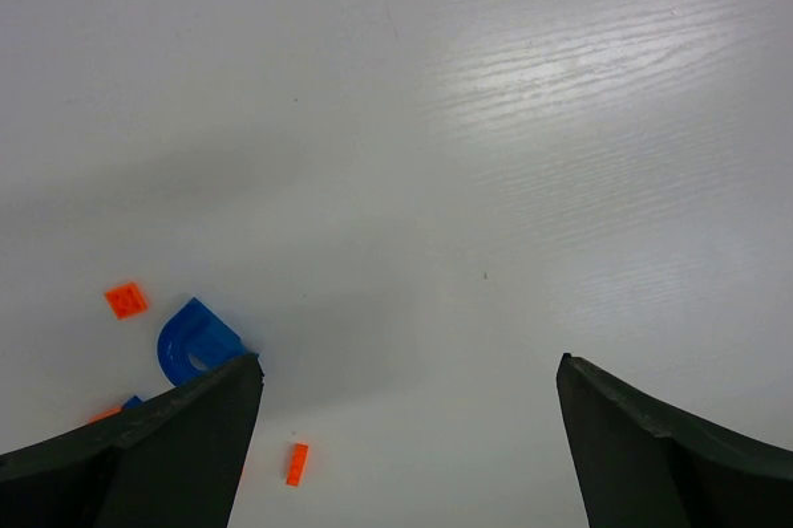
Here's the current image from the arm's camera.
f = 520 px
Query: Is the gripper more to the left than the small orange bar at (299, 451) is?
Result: no
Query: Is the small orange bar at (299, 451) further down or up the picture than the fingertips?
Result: down
